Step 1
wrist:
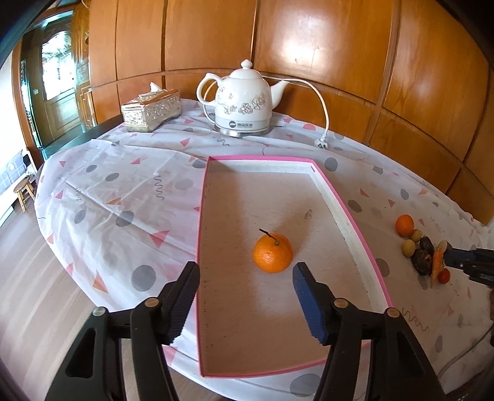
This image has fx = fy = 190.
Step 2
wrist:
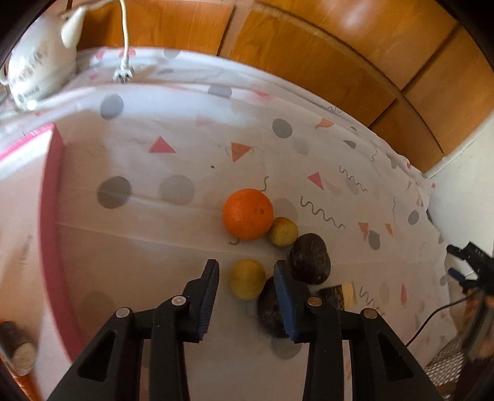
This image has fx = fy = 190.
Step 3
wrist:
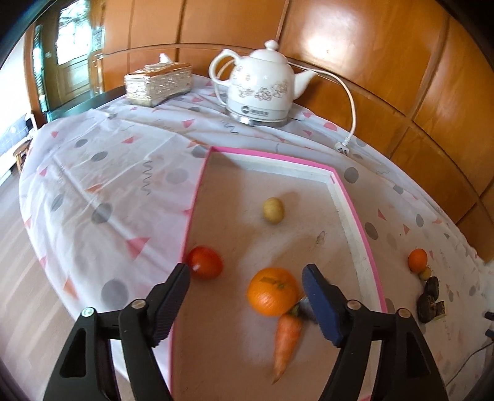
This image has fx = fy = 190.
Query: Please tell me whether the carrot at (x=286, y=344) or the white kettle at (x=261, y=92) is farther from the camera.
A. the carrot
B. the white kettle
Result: B. the white kettle
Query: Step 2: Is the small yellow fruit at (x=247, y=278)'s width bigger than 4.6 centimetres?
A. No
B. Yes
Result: A. No
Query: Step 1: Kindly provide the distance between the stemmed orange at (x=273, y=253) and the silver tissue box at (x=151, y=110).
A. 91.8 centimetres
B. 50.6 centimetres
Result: B. 50.6 centimetres
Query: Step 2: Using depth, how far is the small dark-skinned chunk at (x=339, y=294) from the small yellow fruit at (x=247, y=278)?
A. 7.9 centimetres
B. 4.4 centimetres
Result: A. 7.9 centimetres
